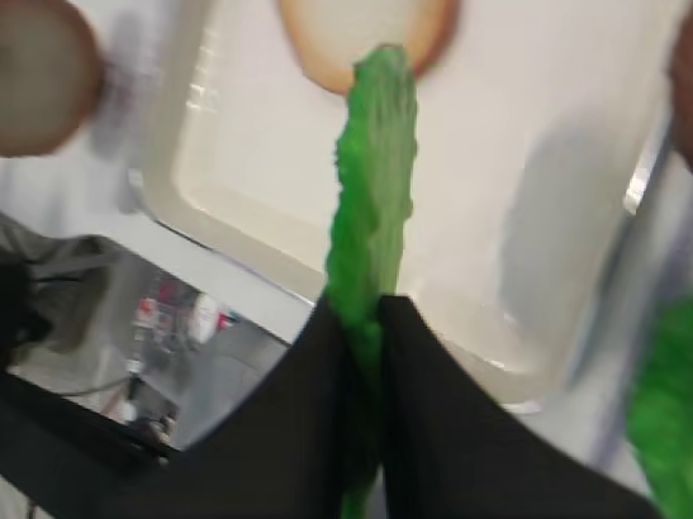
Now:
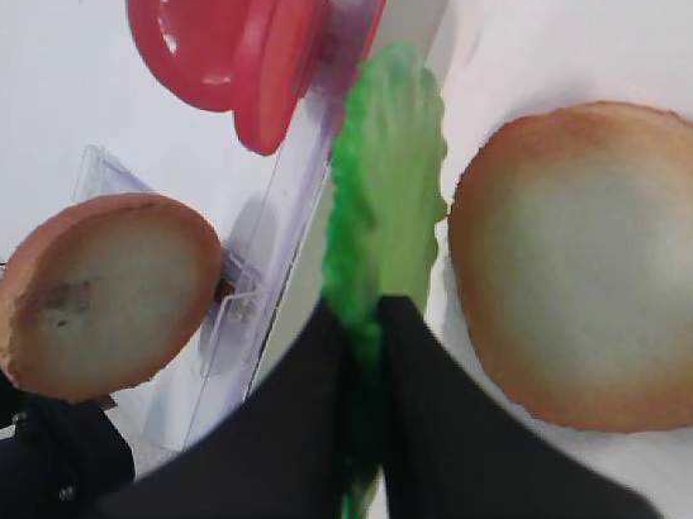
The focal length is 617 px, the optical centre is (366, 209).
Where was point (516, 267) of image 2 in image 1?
[318, 0]
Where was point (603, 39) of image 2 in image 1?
out of view
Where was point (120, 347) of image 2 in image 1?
[29, 112]
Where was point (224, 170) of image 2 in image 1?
out of view
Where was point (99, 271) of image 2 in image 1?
[12, 40]
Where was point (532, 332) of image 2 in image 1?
[330, 36]
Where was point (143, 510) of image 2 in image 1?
on the gripper
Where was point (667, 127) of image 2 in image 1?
out of view
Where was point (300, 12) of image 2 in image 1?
out of view
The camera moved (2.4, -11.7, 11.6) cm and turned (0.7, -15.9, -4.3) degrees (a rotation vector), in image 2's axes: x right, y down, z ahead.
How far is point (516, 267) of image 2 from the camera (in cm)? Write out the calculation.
In image 1: (318, 0)
Lens distortion: small
With the camera's turn undone = (318, 0) rotated by (-0.7, 15.9, 4.3) degrees = (507, 8)
Parallax in y = 8 - 267 = -259 px
Pixels from centre = 8 - 209 = -201 px
Depth = (focal length · move down - pixels from centre · move ahead) / parallax = (617 · (-11.7) - (-201) · 11.6) / (-259) = (-7218.9 - (-2331.6)) / (-259) = -4887.3 / (-259) = 18.9 cm
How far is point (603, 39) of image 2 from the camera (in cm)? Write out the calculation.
In image 1: out of view, so can't triangulate
Depth by eye ≈ 19.2 cm
